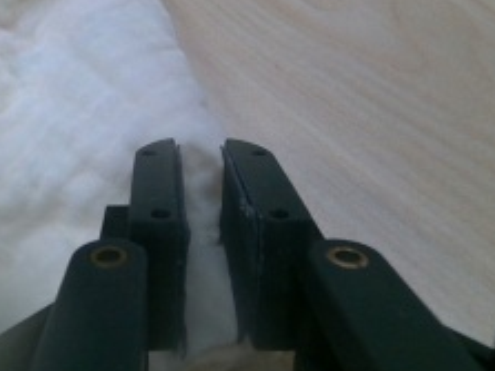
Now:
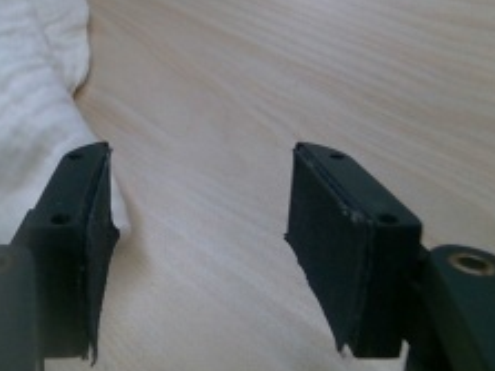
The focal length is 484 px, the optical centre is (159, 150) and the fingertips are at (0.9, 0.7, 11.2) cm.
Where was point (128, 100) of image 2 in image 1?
out of view
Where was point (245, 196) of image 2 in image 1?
[427, 104]
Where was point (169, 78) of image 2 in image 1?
out of view
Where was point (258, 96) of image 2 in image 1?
out of view
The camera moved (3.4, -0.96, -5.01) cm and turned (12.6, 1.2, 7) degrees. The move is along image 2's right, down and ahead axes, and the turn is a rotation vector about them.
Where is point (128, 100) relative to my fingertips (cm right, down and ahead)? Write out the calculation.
Match in image 1: out of view, so can't triangulate
Estimated depth ≈ 22.0 cm
Right of the camera = (x - centre x) * depth / focal length = (128 - 159) * 22.0 / 484 = -1.4 cm
Down from the camera = (y - centre y) * depth / focal length = (100 - 150) * 22.0 / 484 = -2.3 cm
Offset = (right, down, depth) - fingertips = (-1.4, -2.3, 22.0) - (0.9, 0.7, 11.2) = (-2.3, -3.0, 10.8) cm
Between the fingers? no
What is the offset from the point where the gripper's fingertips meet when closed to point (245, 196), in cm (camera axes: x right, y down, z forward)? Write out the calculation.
Match in image 1: (427, 104)
Lens distortion: small
With the camera's turn undone = (427, 104) rotated by (-12.6, -1.2, -7) degrees = (412, 179)
Parallax in x = 412 - 245 = 167 px
Pixels from centre = 412 - 159 = 253 px
Depth = (focal length * move right - pixels from centre * move ahead) / parallax = (484 * 3.4 - 253 * (-5.01)) / 167 = (1645.6 - (-1267.53)) / 167 = 2913.13 / 167 = 17.4 cm
Right of the camera = (x - centre x) * depth / focal length = (245 - 159) * 17.4 / 484 = 3.1 cm
Down from the camera = (y - centre y) * depth / focal length = (196 - 150) * 17.4 / 484 = 1.7 cm
Offset = (right, down, depth) - fingertips = (3.1, 1.7, 17.4) - (0.9, 0.7, 11.2) = (2.2, 1.0, 6.2) cm
Between the fingers? no
